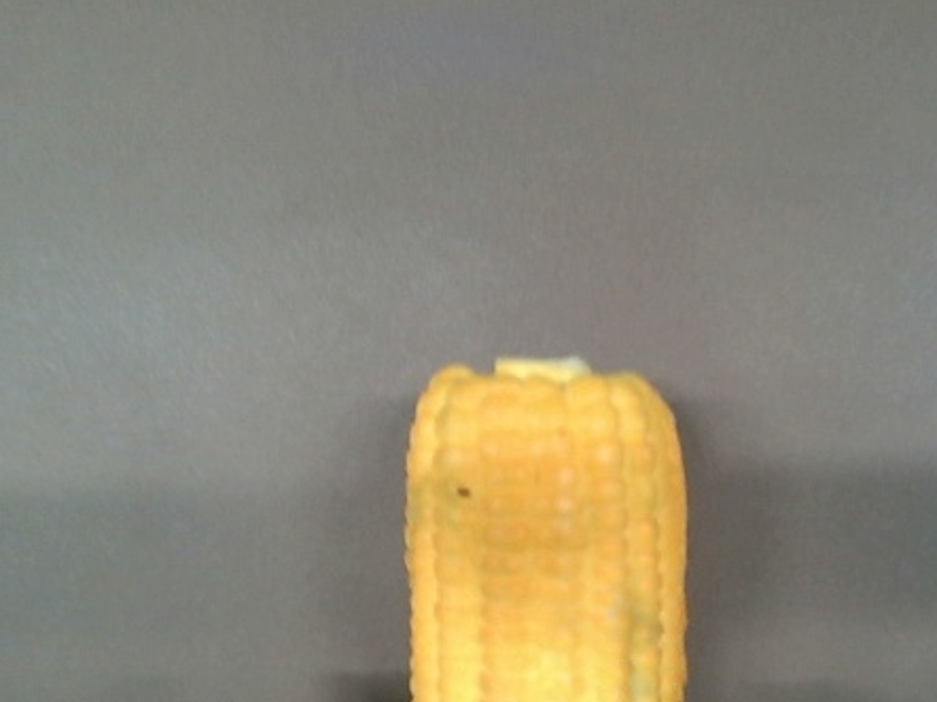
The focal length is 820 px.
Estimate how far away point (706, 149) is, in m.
0.168
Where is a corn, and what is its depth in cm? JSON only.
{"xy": [545, 476], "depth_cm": 12.8}
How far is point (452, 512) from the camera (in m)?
0.129
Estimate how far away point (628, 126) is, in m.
0.169
